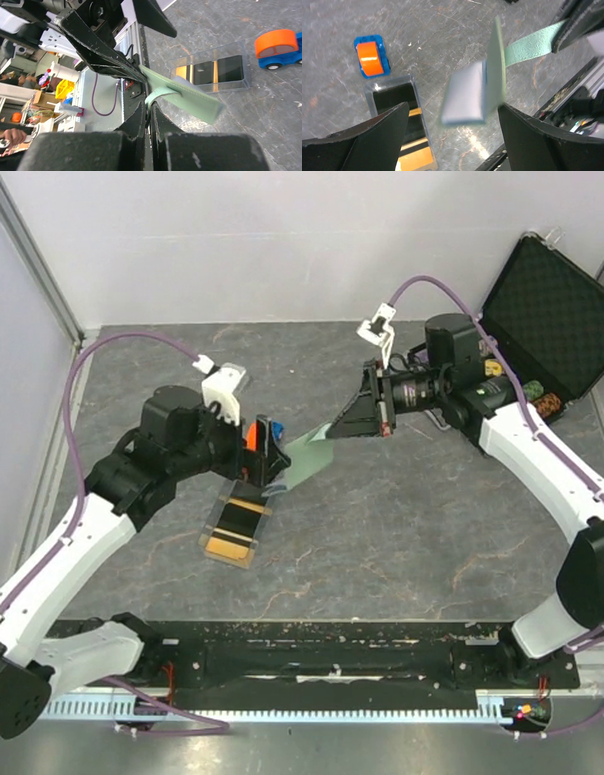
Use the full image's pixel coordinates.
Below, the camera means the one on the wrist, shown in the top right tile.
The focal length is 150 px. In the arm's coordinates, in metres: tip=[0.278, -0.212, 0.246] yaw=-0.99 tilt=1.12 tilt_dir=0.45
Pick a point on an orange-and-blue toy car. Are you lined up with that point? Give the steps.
Orange-and-blue toy car: at (371, 58)
Going straight down, the gripper lands at: (429, 114)
Gap right in the image ≈ -0.118 m
Gap up in the image ≈ 0.097 m
Image right, in the arm's axes = (cos(yaw), sin(yaw)) = (cos(-0.99), sin(-0.99)) = (0.549, -0.836)
Image up, in the arm's axes = (-sin(yaw), cos(yaw)) = (0.836, 0.549)
Move = gap right × image right + gap up × image up = -0.118 × (0.549, -0.836) + 0.097 × (0.836, 0.549) = (0.016, 0.152) m
Goal = tip + move = (0.278, -0.212) + (0.016, 0.152) = (0.294, -0.060) m
Distance to move = √(0.016² + 0.152²) = 0.153 m
Lined up (within 0.02 m)? 0.153 ≥ 0.02, so no
